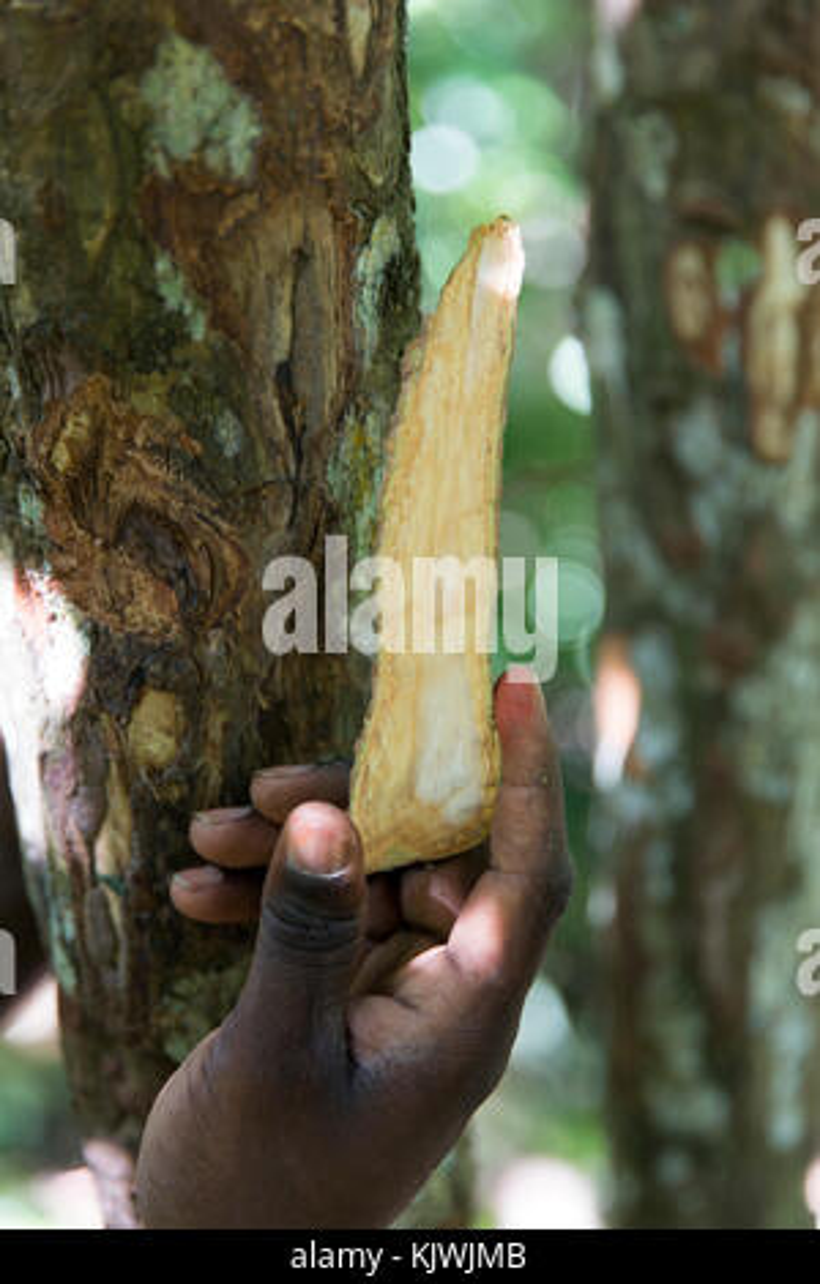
What's the depth of the curved bark piece at (441, 575) in this frame?
(1) 462 millimetres (2) 748 millimetres
(1) 462 millimetres
From the camera, how far is point (353, 468)?
(1) 107 millimetres (2) 467 millimetres (3) 224 millimetres
(2) 467 millimetres
How far back from the lens is point (504, 902)?
(1) 461 millimetres (2) 914 millimetres
(1) 461 millimetres
What distance separates point (66, 140) from the camera?
(1) 424 millimetres (2) 679 millimetres
(1) 424 millimetres
depth from camera for point (86, 241)
(1) 430 millimetres (2) 244 millimetres (3) 138 millimetres (4) 79 millimetres
(1) 430 millimetres
Judging from the image, how far is the curved bark piece at (441, 575) from point (504, 902)?
(1) 461 millimetres (2) 251 millimetres (3) 75 millimetres (4) 137 millimetres
(3) 75 millimetres
